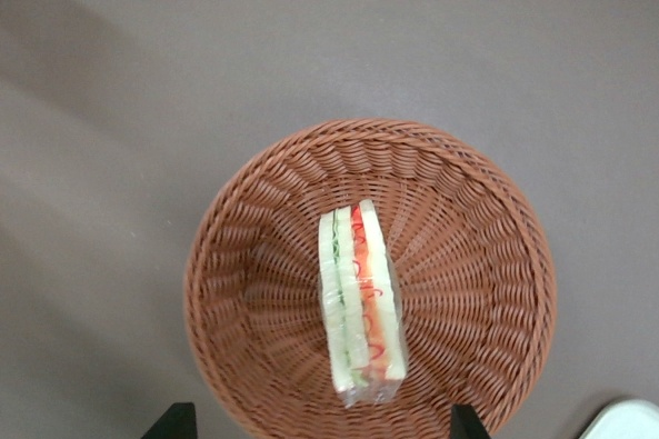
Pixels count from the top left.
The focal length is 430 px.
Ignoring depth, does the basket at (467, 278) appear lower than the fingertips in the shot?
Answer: No.
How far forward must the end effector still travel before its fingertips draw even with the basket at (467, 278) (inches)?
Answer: 8.3 in.
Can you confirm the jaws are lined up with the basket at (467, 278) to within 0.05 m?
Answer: No.
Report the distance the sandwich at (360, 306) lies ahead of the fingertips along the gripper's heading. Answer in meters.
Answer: 0.130 m.
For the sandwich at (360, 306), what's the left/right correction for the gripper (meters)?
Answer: 0.014 m right.
